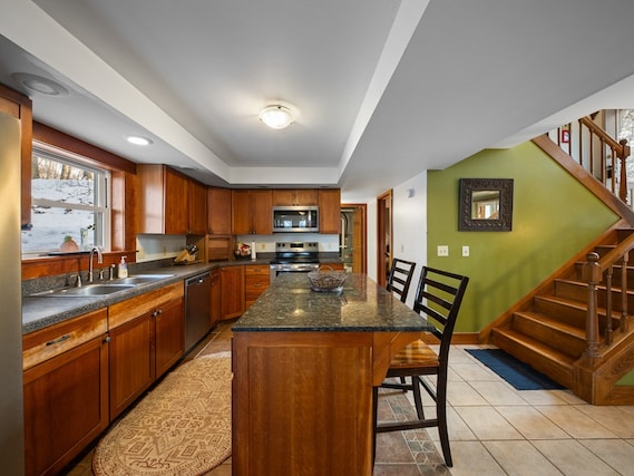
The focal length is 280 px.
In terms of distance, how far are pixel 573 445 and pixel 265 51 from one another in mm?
2983

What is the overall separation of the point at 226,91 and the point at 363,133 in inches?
41.8

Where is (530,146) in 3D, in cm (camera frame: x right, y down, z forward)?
(241, -104, 333)

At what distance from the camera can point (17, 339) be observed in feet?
3.40

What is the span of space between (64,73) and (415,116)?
1.96m

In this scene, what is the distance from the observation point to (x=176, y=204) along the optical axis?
3.24 meters

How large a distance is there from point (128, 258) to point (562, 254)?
4773 mm

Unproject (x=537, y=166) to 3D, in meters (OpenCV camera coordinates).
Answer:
(2.49, -0.81, 3.34)

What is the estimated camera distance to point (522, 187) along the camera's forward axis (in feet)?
11.0

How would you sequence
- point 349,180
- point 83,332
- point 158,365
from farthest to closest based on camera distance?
point 349,180, point 158,365, point 83,332

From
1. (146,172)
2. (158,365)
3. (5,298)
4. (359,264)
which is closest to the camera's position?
(5,298)

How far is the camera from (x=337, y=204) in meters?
4.65

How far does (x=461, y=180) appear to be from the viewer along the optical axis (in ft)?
11.0

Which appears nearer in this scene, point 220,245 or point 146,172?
point 146,172

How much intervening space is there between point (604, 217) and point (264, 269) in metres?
4.17

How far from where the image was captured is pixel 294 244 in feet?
16.1

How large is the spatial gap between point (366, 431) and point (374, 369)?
10.8 inches

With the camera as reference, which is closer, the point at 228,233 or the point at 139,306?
the point at 139,306

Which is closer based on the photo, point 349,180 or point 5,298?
point 5,298

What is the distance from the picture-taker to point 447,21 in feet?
3.45

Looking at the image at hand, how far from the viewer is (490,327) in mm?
3369

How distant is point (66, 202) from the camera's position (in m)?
2.25

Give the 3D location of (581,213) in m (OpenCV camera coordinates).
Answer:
(2.96, -0.28, 3.34)
